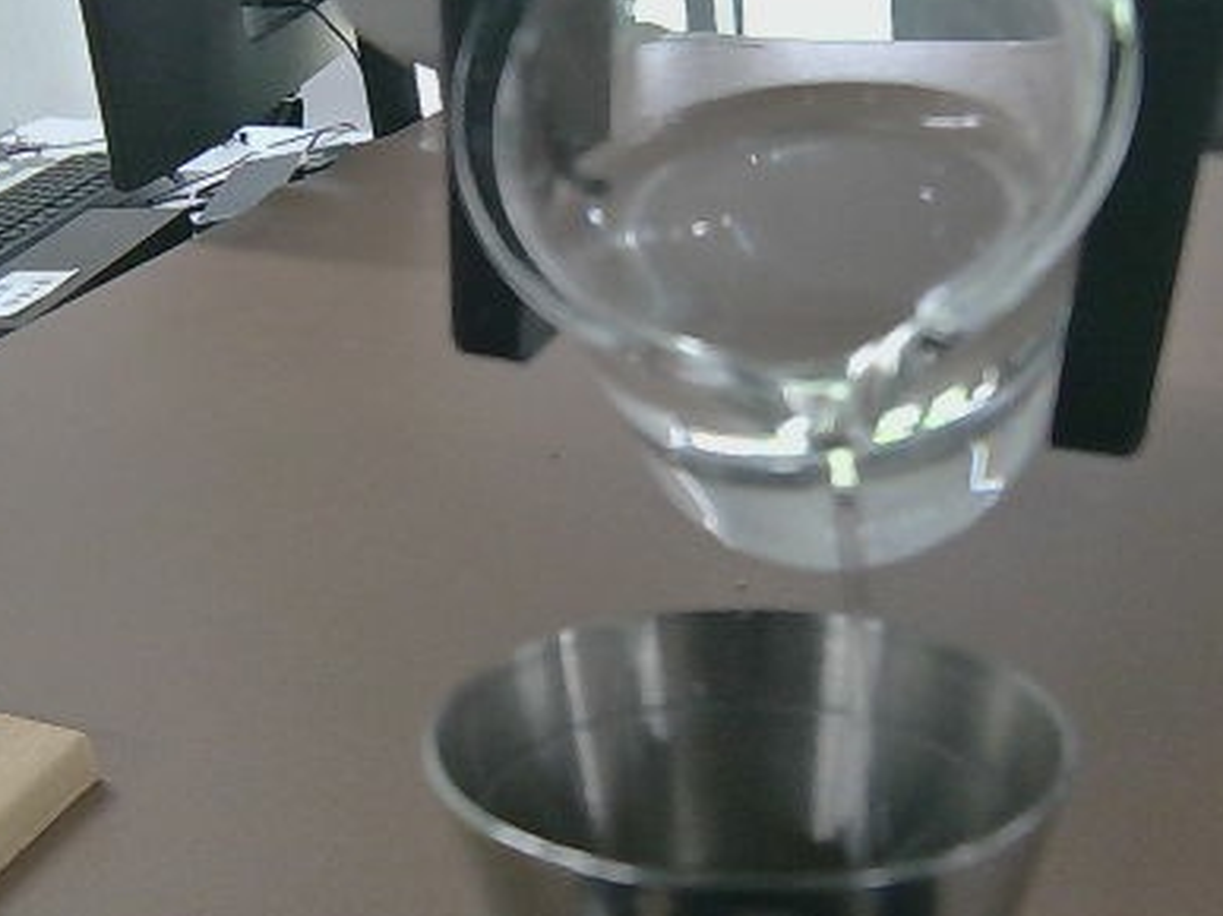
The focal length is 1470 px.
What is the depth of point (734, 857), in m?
0.127
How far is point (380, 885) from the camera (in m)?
0.388
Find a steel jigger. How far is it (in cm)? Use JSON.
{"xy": [753, 911], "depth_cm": 9.6}
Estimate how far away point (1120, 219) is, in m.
0.126
